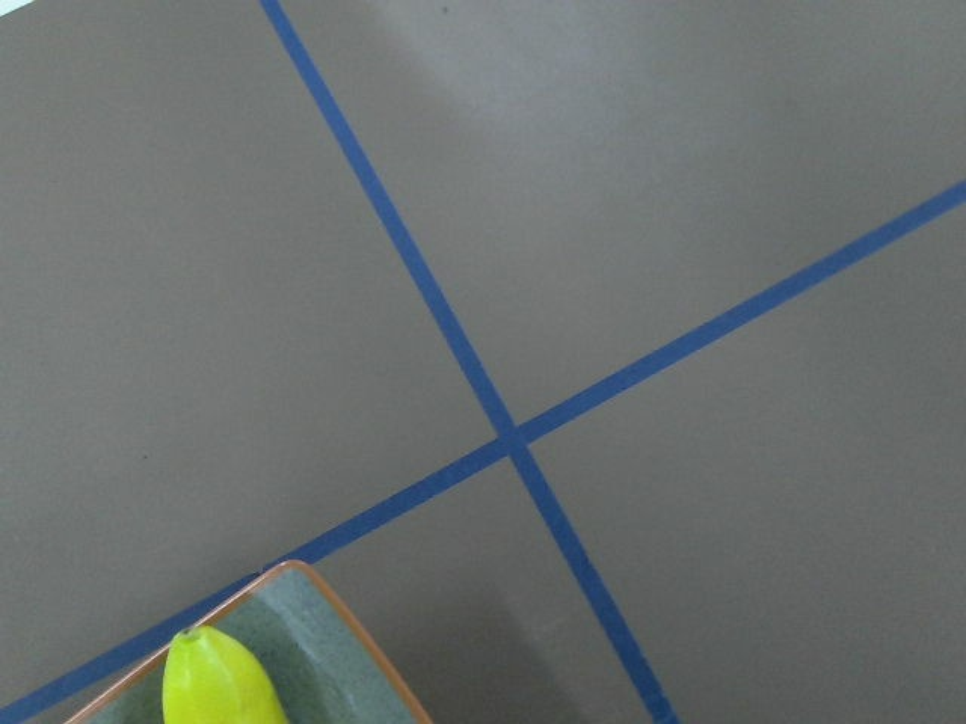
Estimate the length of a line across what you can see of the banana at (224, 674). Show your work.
True span ≈ 3.5 cm
Endpoints: (163, 674), (266, 674)
Apparent span = 266 - 163 = 103 px
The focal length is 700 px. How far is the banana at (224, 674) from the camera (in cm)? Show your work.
Depth = focal length * true span / apparent span = 700 * 3.5 / 103 = 23.8 cm
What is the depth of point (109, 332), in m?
0.379
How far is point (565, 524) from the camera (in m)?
0.334
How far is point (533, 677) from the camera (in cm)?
31.4
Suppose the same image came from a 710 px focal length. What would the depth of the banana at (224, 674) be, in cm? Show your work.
Depth = focal length * true span / apparent span = 710 * 3.5 / 103 = 24.1 cm
